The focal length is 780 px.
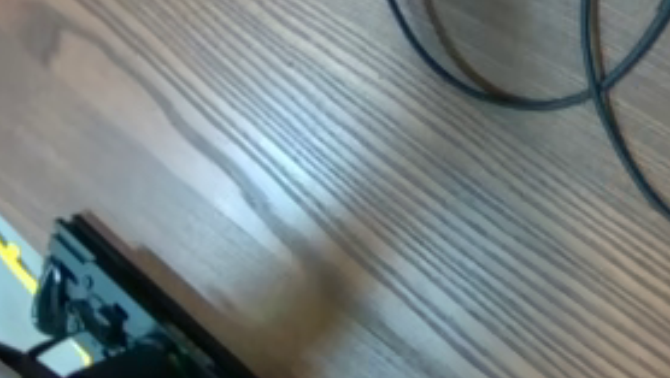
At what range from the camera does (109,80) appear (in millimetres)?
549

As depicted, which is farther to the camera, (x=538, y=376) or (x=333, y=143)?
(x=333, y=143)

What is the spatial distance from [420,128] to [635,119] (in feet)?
0.372

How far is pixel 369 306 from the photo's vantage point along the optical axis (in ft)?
1.469

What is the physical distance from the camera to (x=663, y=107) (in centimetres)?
32.8

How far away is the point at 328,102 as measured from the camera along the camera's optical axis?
44.0cm

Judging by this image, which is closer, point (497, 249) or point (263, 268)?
point (497, 249)

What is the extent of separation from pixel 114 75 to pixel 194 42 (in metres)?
0.079

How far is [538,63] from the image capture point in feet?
1.183

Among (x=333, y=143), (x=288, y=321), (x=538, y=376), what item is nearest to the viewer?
(x=538, y=376)

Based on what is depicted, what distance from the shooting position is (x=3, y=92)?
0.627 m

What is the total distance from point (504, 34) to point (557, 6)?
0.030 m

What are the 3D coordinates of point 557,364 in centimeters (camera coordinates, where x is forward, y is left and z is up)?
(38.2, -11.2, -8.8)

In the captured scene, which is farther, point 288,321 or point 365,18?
point 288,321

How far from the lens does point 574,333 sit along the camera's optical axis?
37.3cm

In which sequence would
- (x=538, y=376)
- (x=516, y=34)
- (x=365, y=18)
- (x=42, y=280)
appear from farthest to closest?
(x=42, y=280) > (x=365, y=18) > (x=538, y=376) > (x=516, y=34)

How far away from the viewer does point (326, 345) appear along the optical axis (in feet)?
1.550

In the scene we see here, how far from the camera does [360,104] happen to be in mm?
427

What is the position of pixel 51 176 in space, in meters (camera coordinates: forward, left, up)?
(0.608, 0.205, 0.010)

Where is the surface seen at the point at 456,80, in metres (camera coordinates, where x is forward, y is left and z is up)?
(0.381, -0.061, 0.054)

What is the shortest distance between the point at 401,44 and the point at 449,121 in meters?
0.048

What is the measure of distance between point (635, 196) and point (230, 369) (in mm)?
283

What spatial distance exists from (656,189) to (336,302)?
7.93 inches
